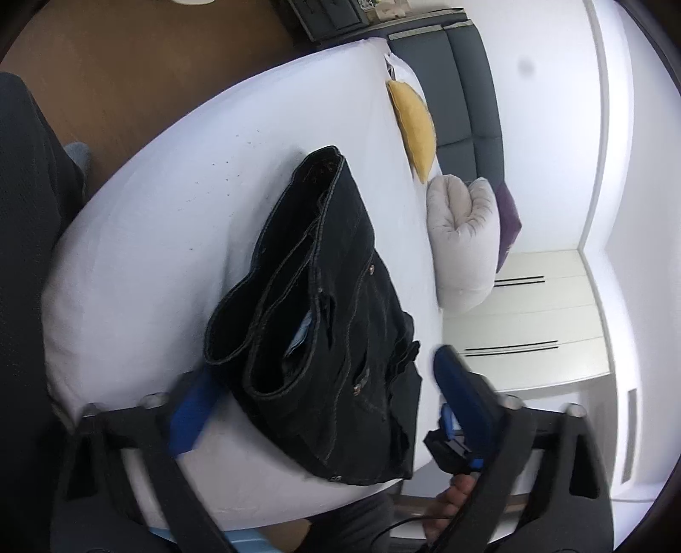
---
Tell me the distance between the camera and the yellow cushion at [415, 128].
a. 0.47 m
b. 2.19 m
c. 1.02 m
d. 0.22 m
c. 1.02 m
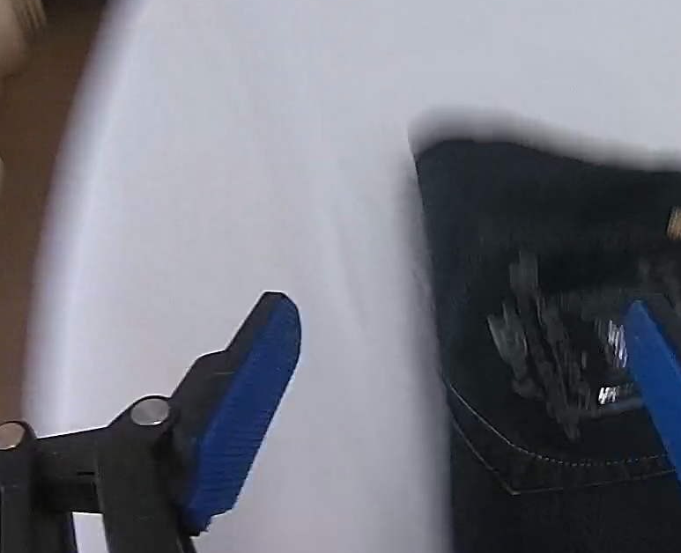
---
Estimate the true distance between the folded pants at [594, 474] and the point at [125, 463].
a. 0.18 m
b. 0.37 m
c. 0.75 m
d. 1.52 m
a. 0.18 m
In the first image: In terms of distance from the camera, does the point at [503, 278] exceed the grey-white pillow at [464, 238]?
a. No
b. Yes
b. Yes
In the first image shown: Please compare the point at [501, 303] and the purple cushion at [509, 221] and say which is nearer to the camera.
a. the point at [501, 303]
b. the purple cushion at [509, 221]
b. the purple cushion at [509, 221]
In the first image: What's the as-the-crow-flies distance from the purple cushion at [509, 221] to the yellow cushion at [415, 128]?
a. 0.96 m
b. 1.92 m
a. 0.96 m
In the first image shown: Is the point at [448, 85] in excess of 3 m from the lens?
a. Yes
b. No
b. No
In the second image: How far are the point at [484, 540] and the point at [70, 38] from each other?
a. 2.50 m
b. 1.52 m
b. 1.52 m
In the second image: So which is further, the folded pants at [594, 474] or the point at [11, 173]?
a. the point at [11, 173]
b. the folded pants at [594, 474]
a. the point at [11, 173]
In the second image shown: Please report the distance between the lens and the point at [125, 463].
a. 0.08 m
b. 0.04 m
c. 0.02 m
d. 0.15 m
a. 0.08 m
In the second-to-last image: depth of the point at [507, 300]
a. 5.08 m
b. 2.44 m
b. 2.44 m
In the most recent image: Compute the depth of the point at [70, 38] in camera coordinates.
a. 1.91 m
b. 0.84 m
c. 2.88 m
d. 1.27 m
d. 1.27 m
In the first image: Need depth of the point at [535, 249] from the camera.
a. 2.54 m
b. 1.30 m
a. 2.54 m
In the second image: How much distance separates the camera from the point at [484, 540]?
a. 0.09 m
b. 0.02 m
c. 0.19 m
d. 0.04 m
c. 0.19 m
